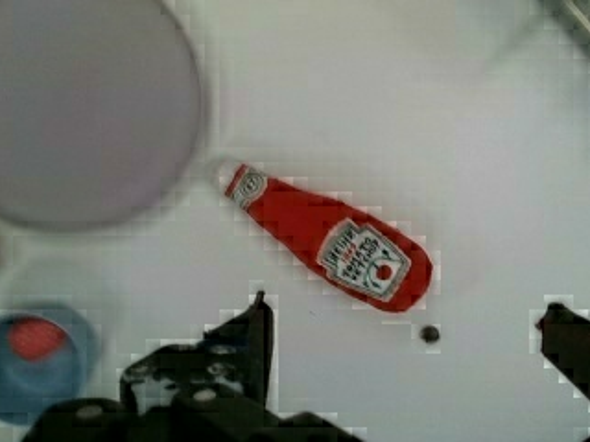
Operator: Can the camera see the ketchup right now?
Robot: yes
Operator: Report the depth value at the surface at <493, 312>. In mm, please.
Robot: The surface at <493, 312> is at a depth of 505 mm.
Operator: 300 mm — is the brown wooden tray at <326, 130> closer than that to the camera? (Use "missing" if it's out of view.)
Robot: missing
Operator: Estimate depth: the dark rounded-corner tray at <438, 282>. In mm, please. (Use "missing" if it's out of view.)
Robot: missing
